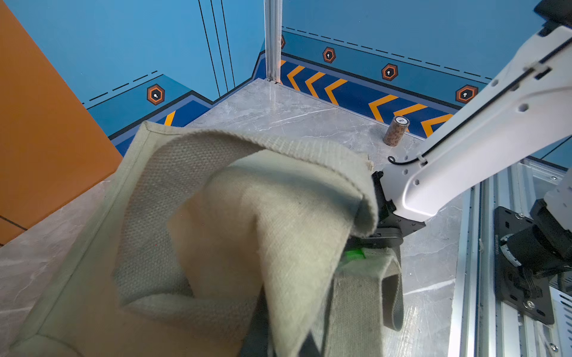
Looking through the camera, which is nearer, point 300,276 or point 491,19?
point 300,276

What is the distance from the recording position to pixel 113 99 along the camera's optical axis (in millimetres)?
419

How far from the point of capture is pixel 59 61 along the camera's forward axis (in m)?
0.333

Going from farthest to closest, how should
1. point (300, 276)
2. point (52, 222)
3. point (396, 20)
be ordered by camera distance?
point (396, 20) > point (52, 222) > point (300, 276)

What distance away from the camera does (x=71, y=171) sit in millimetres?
407

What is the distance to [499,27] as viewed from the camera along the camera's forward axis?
0.433 metres

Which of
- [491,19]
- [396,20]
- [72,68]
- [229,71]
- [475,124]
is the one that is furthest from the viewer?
[229,71]

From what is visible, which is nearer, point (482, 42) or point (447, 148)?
point (447, 148)

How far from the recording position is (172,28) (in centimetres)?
45.8

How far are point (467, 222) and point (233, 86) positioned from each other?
2.390 ft

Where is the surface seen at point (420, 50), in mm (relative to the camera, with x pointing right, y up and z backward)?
(372, 310, -529)

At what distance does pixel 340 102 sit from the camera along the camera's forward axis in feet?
2.437

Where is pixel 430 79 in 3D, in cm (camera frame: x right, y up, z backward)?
(41.7, 24.8, -55.2)

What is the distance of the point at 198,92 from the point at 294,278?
0.625 meters

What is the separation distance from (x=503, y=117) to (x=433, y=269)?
31.1 centimetres

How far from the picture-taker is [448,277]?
14.03 inches

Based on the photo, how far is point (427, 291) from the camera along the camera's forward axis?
0.342 metres

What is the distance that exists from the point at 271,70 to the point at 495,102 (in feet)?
2.466

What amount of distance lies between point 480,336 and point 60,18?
0.807m

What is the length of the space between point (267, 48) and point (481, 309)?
34.03 inches

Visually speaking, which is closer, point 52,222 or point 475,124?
point 475,124

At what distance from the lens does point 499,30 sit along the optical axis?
43.5cm

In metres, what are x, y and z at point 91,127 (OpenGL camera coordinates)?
(-0.382, 0.091, -0.406)
